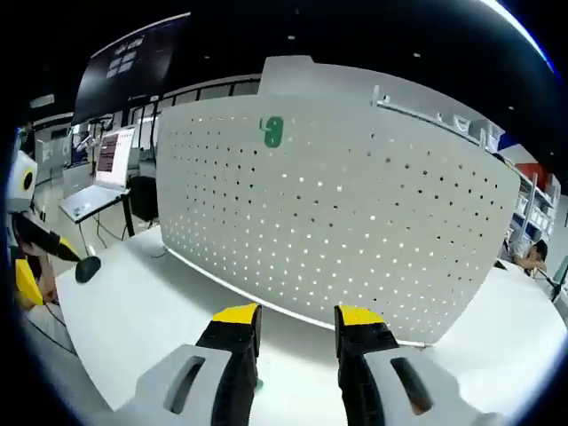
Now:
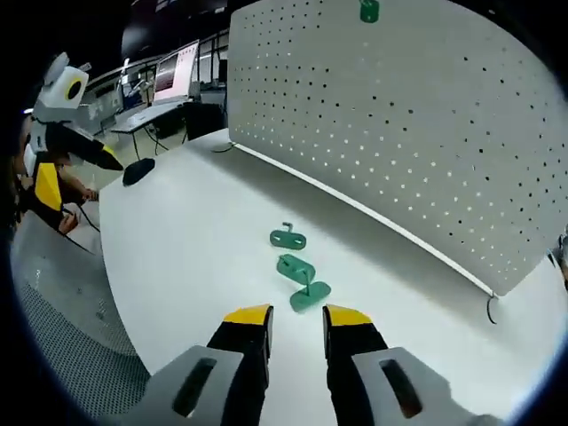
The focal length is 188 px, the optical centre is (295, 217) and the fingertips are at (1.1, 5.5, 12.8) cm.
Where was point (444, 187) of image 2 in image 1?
[375, 267]
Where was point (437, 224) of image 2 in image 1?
[373, 299]
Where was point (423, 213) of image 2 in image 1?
[358, 293]
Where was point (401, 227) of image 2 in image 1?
[325, 323]
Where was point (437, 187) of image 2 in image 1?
[369, 269]
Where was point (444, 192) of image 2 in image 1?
[375, 271]
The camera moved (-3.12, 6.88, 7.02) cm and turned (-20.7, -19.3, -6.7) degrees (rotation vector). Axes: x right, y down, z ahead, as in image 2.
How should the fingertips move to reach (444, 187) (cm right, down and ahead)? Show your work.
Match in image 1: (375, 267)
Lens distortion: too large to triangulate
Depth: about 18.8 cm
Right of the camera: about 19.6 cm
Down from the camera: about -4.0 cm
From the fingertips = (right, down, depth) - fingertips = (19.6, -4.0, 18.8) - (1.1, 5.5, 12.8) = (18.5, -9.5, 6.0) cm
Is that point where the fingertips would close? no
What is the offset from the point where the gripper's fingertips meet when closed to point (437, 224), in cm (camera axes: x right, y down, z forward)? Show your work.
Match in image 1: (373, 299)
Lens distortion: too large to triangulate
Depth: about 21.6 cm
Right of the camera: about 20.7 cm
Down from the camera: about 0.9 cm
From the fingertips = (right, down, depth) - fingertips = (20.7, 0.9, 21.6) - (1.1, 5.5, 12.8) = (19.6, -4.6, 8.8) cm
Is that point where the fingertips would close? no
